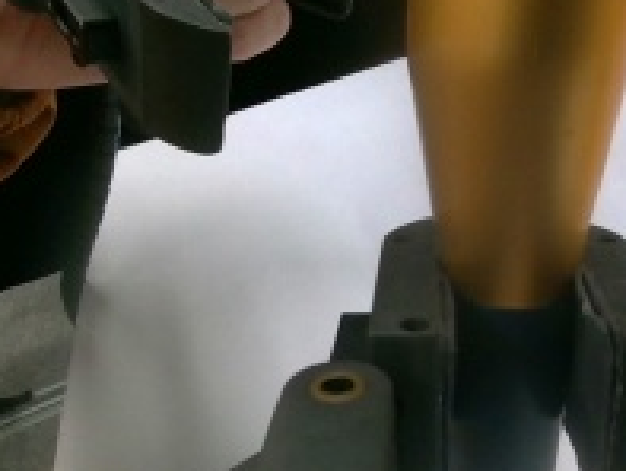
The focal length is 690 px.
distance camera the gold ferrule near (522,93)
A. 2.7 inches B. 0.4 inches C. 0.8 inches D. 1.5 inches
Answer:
A
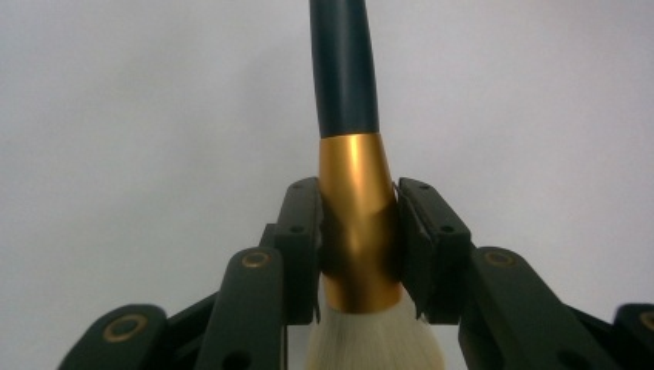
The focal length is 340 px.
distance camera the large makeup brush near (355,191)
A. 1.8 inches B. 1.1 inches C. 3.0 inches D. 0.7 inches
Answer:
C
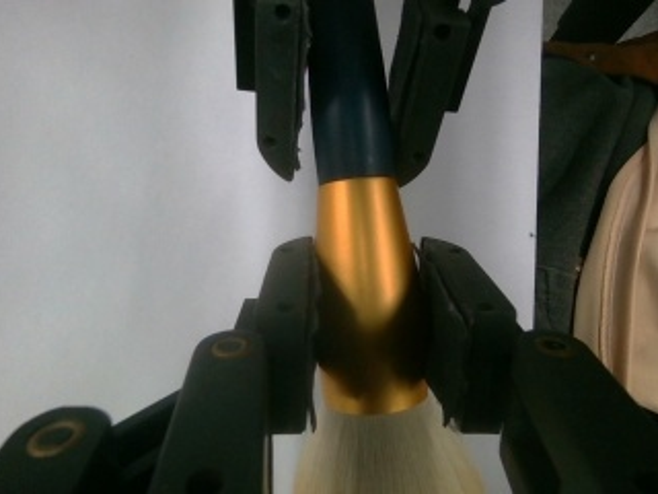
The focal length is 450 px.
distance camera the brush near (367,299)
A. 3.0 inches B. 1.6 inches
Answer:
A
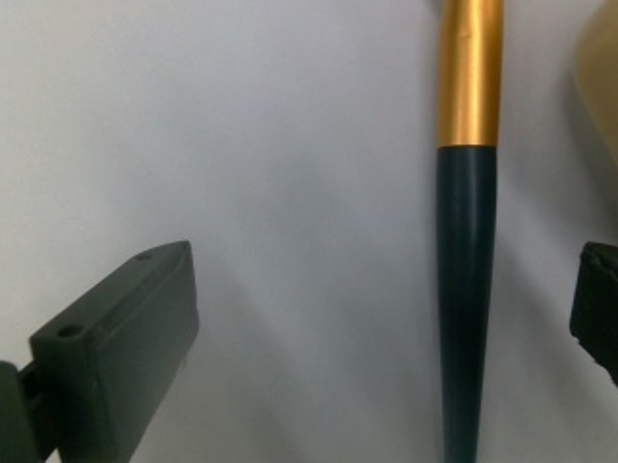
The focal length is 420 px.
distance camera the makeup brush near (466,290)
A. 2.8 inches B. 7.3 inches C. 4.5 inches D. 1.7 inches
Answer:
C
